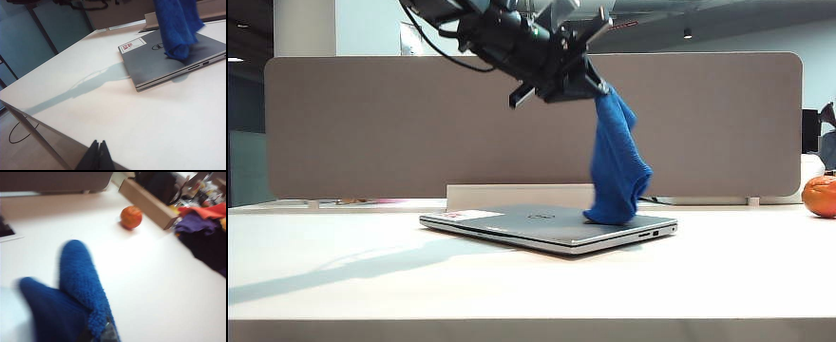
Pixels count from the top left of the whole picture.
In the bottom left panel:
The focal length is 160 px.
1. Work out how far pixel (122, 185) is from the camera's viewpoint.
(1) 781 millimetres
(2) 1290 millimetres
(1) 781 millimetres
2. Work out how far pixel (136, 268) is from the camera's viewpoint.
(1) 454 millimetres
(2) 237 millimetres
(1) 454 millimetres
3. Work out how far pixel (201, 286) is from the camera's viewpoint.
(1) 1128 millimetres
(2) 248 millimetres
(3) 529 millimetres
(3) 529 millimetres
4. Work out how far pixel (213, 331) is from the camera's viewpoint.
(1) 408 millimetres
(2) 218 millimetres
(1) 408 millimetres
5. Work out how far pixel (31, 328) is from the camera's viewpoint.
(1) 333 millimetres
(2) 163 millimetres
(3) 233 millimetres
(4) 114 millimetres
(3) 233 millimetres
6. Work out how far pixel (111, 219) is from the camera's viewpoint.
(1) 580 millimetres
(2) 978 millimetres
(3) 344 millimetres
(1) 580 millimetres
